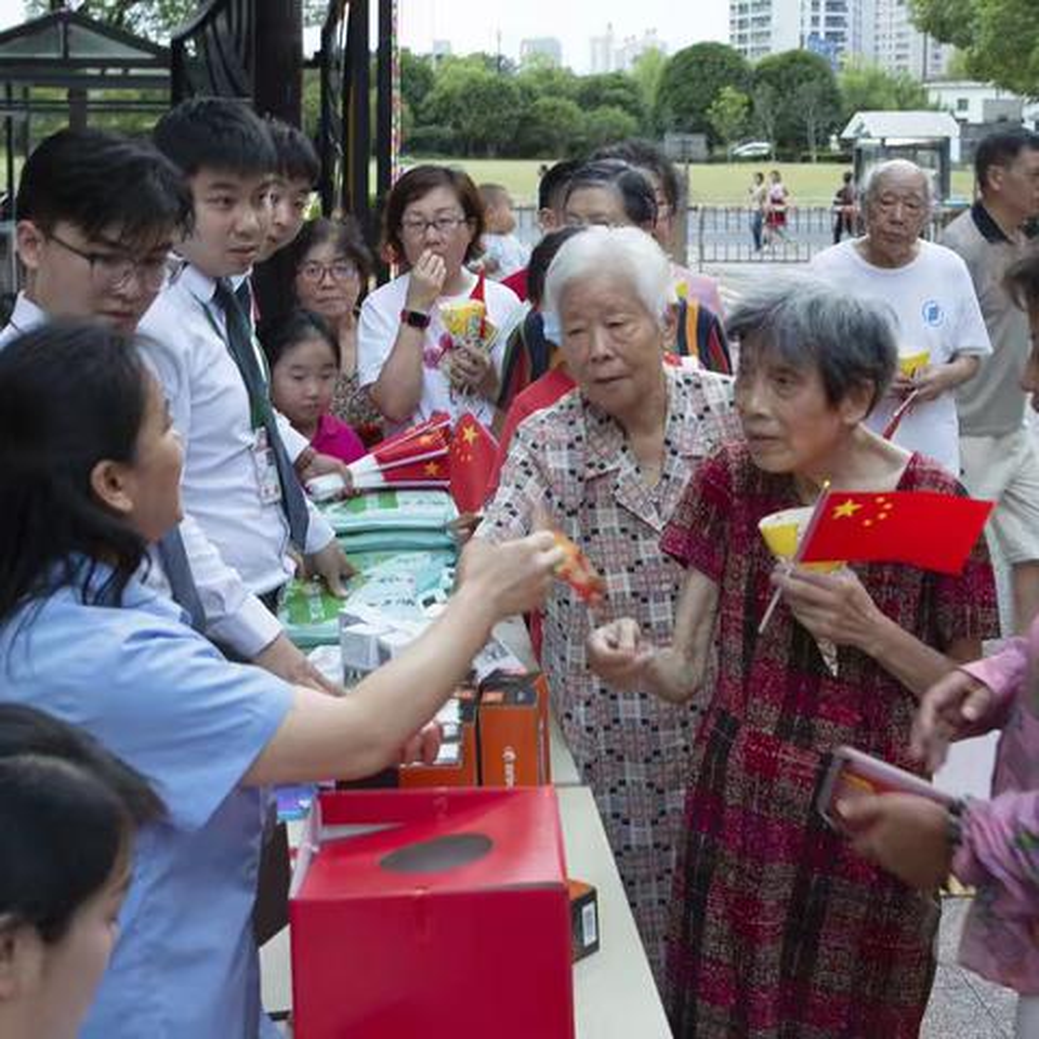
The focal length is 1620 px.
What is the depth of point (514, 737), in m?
2.59
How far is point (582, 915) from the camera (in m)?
2.33
